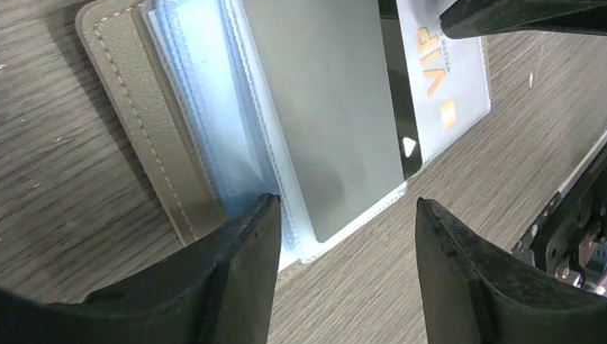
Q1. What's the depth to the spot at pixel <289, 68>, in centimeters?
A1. 14.0 cm.

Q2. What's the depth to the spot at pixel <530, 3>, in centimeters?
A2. 14.0 cm.

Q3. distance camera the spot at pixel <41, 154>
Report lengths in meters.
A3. 0.117 m.

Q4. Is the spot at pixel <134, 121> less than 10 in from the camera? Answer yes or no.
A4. Yes.

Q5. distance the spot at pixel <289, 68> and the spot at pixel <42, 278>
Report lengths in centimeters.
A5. 8.2 cm.

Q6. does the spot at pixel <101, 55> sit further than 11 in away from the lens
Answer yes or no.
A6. No.

